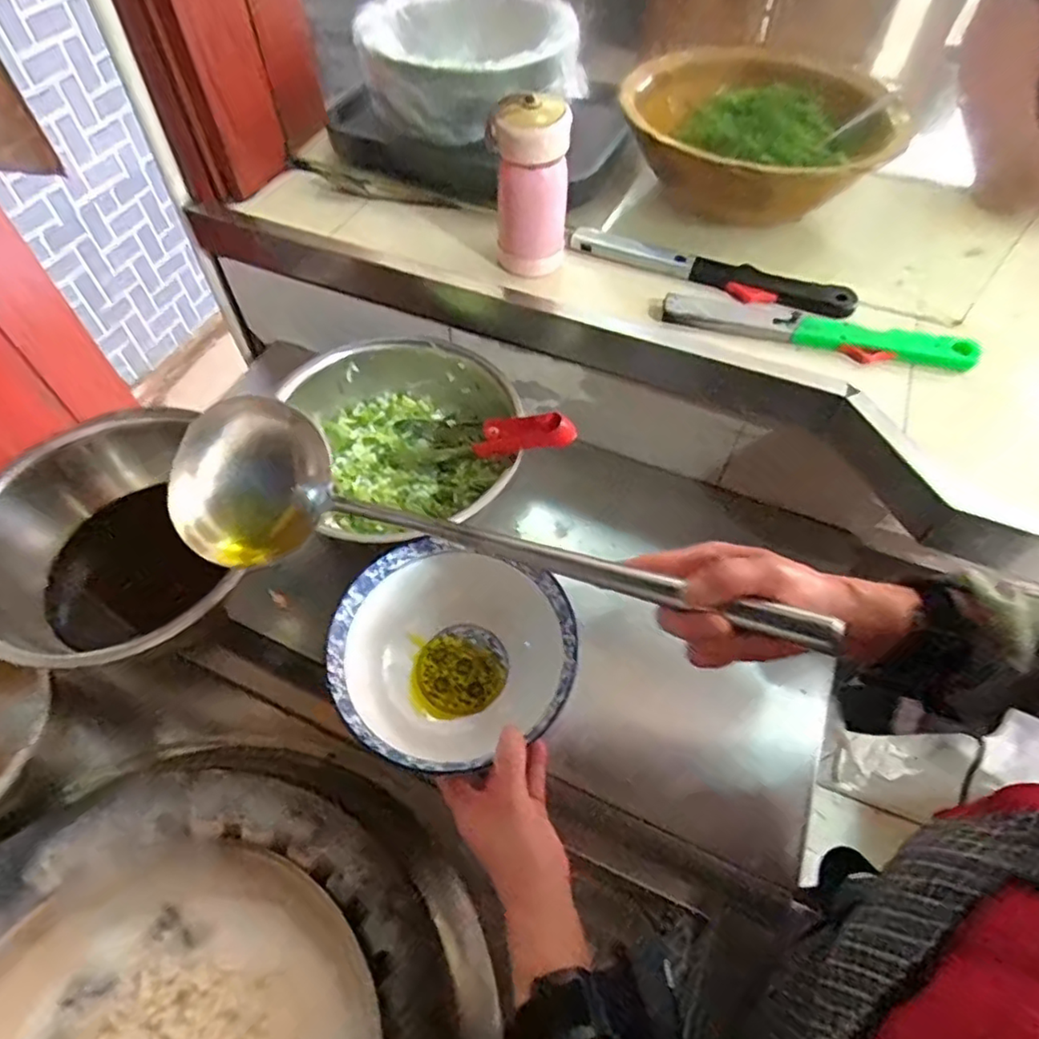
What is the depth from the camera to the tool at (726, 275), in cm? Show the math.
Edges: (565, 239), (856, 306)
True size across the line of sight ~ 30.6 cm
Size in pixels = sqrt((856 - 565)**2 + (306 - 239)**2) = 299 px
Focal length ~ 630 px
Depth = focal length * true size / size in pixels = 630 * 30.6 / 299 = 64.5 cm
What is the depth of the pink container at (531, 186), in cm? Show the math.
Edges: (530, 94), (530, 278)
True size across the line of sight ~ 17.4 cm
Size in pixels = 278 - 94 = 184 px
Depth = focal length * true size / size in pixels = 630 * 17.4 / 184 = 59.6 cm
